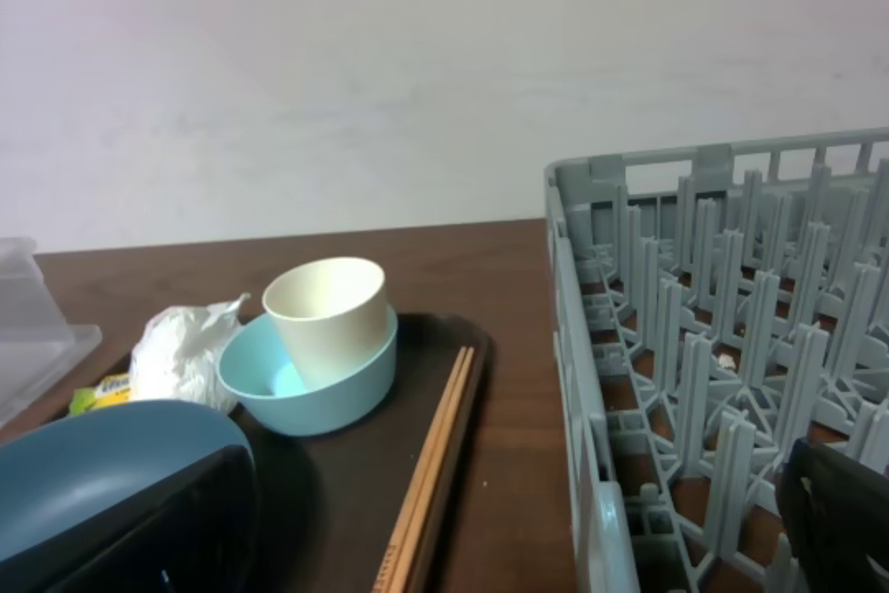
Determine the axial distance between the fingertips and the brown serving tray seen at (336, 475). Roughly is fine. 170mm.
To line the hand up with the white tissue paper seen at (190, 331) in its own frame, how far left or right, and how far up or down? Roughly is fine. Left by 230mm / down by 111mm.
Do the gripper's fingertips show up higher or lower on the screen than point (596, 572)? Higher.
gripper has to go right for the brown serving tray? No.
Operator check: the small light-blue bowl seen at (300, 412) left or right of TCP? Left.
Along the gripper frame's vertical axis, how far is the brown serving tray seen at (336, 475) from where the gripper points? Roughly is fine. Down by 158mm.
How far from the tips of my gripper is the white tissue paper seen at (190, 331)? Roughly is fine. 365mm.
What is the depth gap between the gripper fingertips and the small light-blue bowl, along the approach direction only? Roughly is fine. 192mm.
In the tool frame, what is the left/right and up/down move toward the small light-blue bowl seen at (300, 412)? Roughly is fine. Left by 128mm / down by 129mm.
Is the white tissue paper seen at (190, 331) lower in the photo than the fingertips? No.
